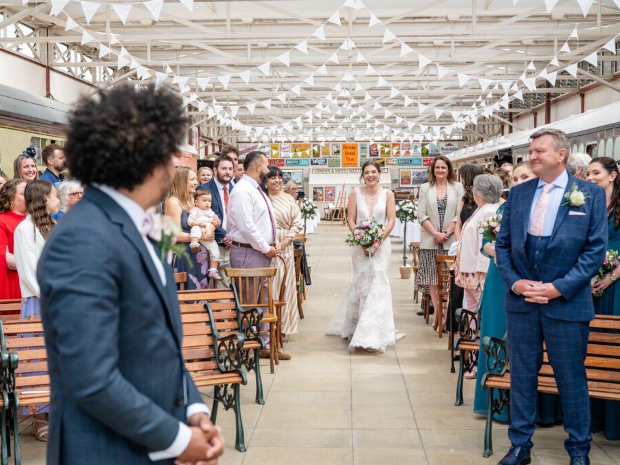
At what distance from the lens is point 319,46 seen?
17.2 m

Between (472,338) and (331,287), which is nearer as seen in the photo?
(472,338)

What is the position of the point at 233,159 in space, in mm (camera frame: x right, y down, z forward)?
(-871, -828, 7178)

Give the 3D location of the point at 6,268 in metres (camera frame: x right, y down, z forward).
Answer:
(-2.27, 0.27, 4.74)

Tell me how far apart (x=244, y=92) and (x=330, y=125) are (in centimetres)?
1113

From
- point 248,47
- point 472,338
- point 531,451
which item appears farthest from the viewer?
point 248,47

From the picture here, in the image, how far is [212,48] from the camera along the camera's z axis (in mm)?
14784

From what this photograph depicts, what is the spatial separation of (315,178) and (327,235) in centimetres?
1418

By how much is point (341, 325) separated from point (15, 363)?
4151 mm

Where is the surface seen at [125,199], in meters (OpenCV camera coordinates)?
(-0.43, -0.08, 1.48)

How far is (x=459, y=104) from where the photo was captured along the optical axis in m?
30.9

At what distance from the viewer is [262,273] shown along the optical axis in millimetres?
5484

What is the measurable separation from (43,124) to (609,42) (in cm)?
856

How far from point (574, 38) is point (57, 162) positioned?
45.2 feet

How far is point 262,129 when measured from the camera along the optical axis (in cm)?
2596

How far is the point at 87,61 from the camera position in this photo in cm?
1930

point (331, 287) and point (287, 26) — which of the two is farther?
point (287, 26)

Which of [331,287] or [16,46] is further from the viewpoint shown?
[16,46]

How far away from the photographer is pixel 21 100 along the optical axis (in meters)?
9.15

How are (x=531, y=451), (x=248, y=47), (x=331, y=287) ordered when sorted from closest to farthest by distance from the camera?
(x=531, y=451) → (x=331, y=287) → (x=248, y=47)

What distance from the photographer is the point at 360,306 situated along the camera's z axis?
6360 millimetres

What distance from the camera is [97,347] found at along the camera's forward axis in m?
1.33

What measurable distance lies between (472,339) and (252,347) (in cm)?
162
